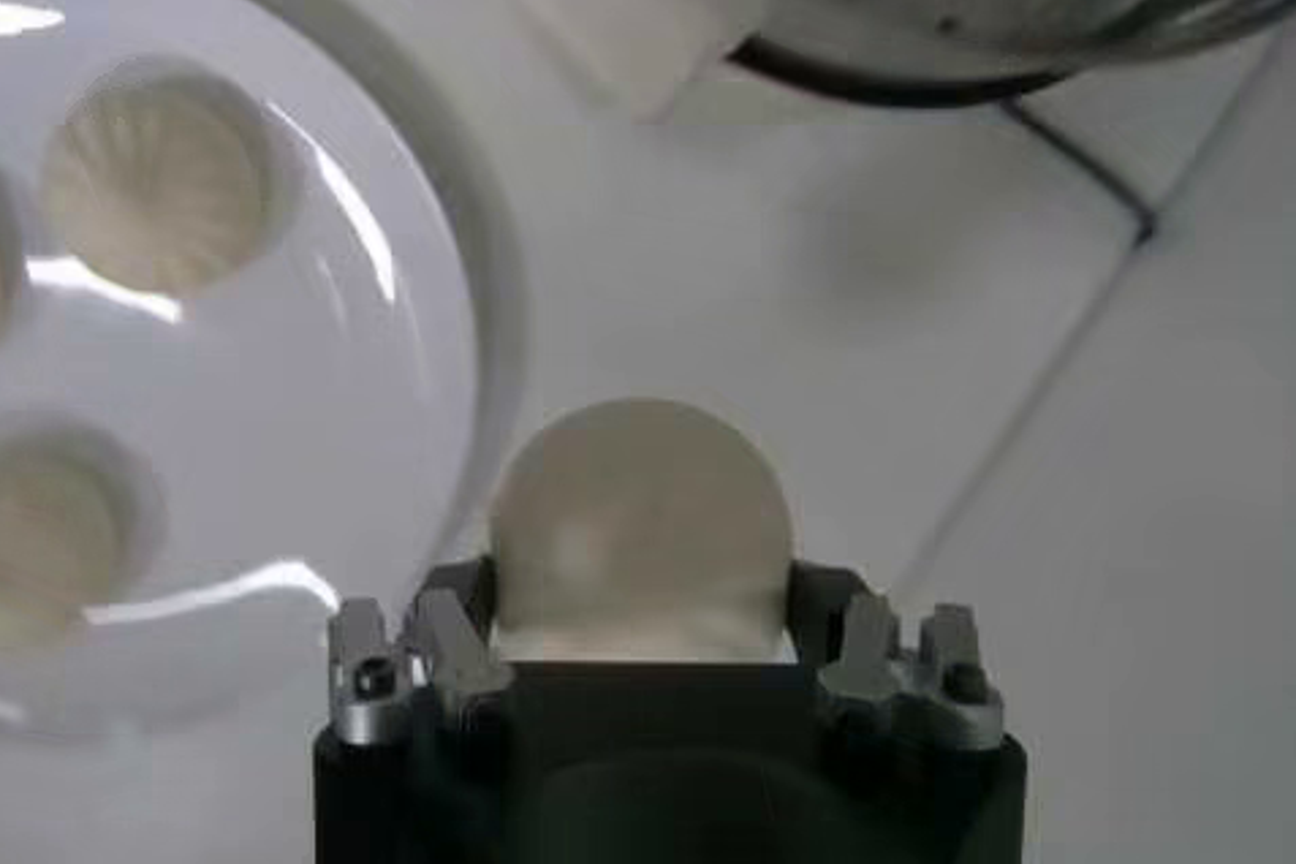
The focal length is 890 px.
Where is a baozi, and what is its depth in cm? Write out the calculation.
Location: (637, 531)
Endpoints: (490, 529), (792, 529)
Size in pixels = 792 − 490 = 302 px
Real size ≈ 7.7 cm
Depth = focal length × real size / size in pixels = 890 × 7.7 / 302 = 22.7 cm
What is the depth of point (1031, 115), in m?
0.481
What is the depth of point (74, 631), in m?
0.416
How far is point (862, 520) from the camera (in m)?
0.501
